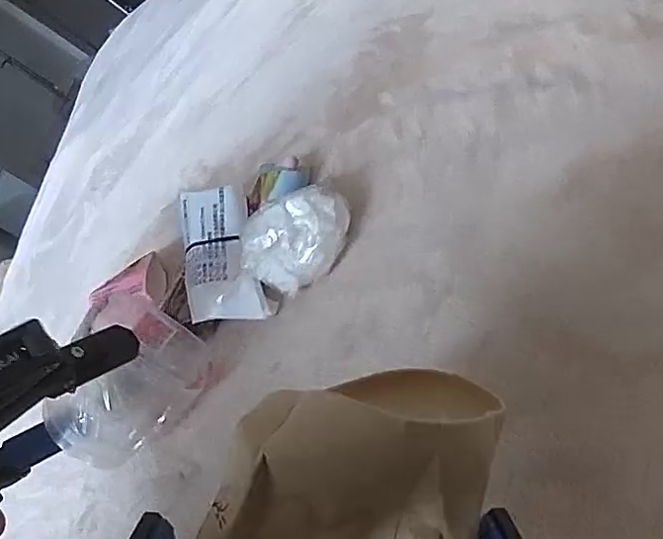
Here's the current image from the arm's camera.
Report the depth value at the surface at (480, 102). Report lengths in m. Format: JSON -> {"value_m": 0.286}
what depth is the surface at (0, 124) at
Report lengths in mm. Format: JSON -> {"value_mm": 2637}
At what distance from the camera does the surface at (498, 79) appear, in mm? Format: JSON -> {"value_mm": 287}
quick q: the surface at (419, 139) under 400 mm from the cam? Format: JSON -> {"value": true}
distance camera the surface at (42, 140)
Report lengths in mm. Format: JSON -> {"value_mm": 2819}
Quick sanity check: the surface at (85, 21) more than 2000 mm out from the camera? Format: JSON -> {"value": true}
